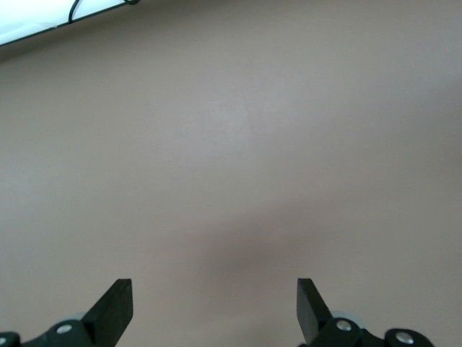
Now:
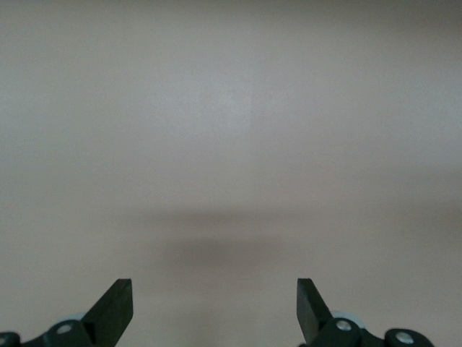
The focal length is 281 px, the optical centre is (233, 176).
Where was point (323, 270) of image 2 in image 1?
[373, 256]
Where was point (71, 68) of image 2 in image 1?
[72, 132]
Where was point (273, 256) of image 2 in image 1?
[316, 256]
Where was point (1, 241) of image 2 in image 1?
[57, 307]
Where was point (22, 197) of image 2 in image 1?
[63, 262]
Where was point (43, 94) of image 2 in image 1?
[56, 163]
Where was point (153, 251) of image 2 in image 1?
[194, 282]
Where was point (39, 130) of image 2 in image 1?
[61, 197]
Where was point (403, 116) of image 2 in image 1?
[409, 72]
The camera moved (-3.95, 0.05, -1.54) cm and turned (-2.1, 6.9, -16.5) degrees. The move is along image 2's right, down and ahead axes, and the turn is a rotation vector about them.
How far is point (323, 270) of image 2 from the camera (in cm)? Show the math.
In image 1: (373, 256)
Lens distortion: small
Without the rotation = (373, 256) rotated by (2.1, -6.9, 16.5) degrees = (307, 271)
Disparity in x = 307 - 323 = -16 px
Pixels from centre = 307 - 233 = 74 px
Depth = (focal length * move right - pixels from centre * move ahead) / disparity = (281 * (-3.95) - 74 * (-1.54)) / (-16) = (-1109.95 - (-113.96)) / (-16) = -995.99 / (-16) = 62.2 cm
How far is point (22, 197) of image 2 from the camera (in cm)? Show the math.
In image 1: (63, 262)
Lens distortion: small
Without the rotation = (63, 262) rotated by (2.1, -6.9, 16.5) degrees = (-3, 197)
Disparity in x = -3 - 22 = -25 px
Pixels from centre = -3 - 233 = -236 px
Depth = (focal length * move right - pixels from centre * move ahead) / disparity = (281 * (-3.95) - (-236) * (-1.54)) / (-25) = (-1109.95 - 363.44) / (-25) = -1473.39 / (-25) = 58.9 cm
